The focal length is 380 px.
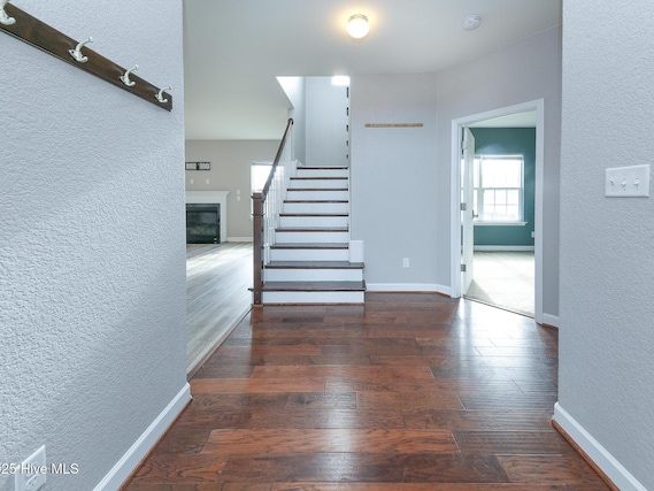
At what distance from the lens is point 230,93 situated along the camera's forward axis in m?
5.31

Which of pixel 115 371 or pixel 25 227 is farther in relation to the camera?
pixel 115 371

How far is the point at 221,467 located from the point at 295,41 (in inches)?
129

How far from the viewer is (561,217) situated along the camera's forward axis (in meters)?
1.58

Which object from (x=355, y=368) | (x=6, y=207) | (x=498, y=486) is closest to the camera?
(x=6, y=207)

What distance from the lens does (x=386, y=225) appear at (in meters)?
4.22

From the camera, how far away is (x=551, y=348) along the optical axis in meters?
2.47

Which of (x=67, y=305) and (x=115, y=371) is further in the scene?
(x=115, y=371)

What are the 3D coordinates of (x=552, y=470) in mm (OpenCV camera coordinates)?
(820, 819, 1334)

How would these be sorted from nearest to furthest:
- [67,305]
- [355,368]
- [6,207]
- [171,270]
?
[6,207] → [67,305] → [171,270] → [355,368]

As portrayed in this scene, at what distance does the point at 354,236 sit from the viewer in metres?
4.27

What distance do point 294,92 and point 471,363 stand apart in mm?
5133

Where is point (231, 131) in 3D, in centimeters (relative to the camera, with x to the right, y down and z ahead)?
(-207, -249, 831)

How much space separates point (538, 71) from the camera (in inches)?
121

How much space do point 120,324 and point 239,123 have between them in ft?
22.1

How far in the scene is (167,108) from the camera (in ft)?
5.33

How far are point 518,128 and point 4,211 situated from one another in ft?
28.3

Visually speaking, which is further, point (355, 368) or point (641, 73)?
point (355, 368)

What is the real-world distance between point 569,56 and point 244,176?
8.54 meters

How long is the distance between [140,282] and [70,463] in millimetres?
595

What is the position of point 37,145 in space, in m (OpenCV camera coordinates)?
(-0.71, -0.25, 0.95)

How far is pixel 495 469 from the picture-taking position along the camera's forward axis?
1.34 m

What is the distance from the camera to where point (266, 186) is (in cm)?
396
